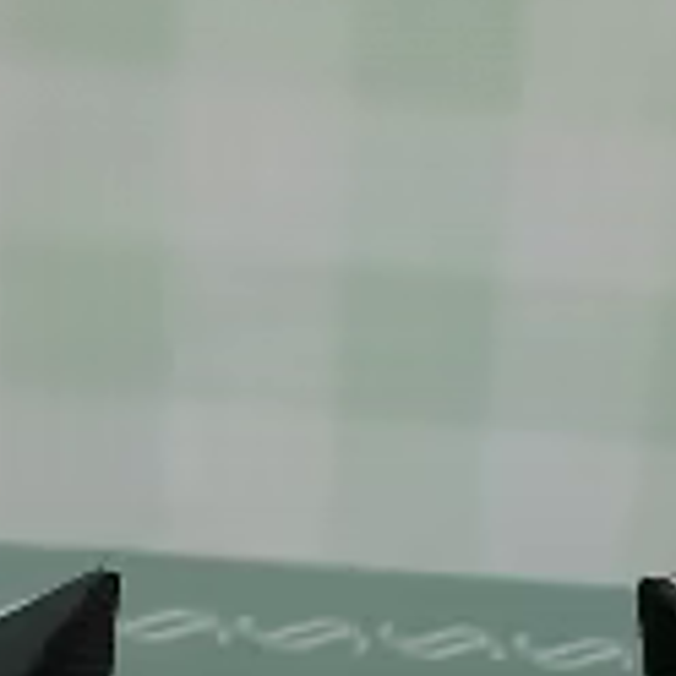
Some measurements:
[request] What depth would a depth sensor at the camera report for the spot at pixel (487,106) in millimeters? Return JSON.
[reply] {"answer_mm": 306}
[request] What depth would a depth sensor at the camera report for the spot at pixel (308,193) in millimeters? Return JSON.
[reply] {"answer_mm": 306}
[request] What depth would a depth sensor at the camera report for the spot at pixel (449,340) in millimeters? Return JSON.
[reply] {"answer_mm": 314}
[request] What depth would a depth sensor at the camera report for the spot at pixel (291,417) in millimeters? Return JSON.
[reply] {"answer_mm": 314}
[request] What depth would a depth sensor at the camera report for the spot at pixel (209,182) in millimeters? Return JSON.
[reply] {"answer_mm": 304}
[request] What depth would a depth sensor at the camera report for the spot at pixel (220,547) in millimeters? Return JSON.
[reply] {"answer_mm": 317}
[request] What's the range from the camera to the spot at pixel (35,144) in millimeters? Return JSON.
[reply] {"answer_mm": 300}
